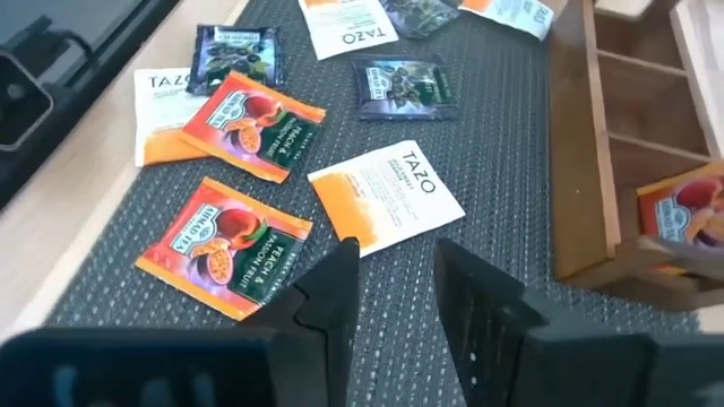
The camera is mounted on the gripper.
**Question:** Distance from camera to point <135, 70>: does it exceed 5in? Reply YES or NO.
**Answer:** YES

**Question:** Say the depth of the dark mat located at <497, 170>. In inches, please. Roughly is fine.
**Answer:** 10in

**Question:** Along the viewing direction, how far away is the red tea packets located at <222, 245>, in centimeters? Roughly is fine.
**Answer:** 21cm

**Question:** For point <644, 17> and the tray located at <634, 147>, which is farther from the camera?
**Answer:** point <644, 17>

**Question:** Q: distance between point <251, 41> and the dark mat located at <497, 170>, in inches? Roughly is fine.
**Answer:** 8in

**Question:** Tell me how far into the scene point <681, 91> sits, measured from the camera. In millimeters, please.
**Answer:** 253mm

